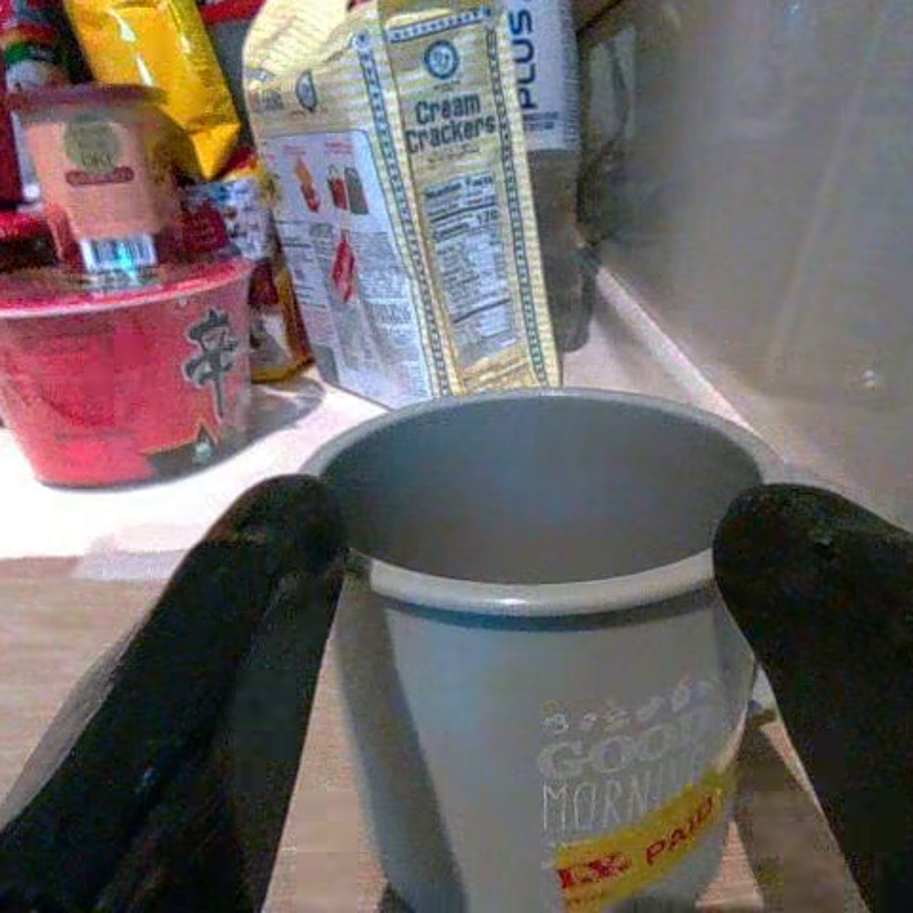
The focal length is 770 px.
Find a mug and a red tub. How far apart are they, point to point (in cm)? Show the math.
Mug: pixel (544, 657), depth ≈ 9.8 cm
Red tub: pixel (118, 388), depth ≈ 31.4 cm
Gap across the image ≈ 16.5 cm
Depth gap = 31.4 - 9.8 = 21.6 cm
Straight-line distance = √(gap across the image² + depth gap²) = √(16.5² + 21.6²) = 27.2 cm
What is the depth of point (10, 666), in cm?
22.0
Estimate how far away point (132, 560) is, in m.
0.273
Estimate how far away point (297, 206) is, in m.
0.389
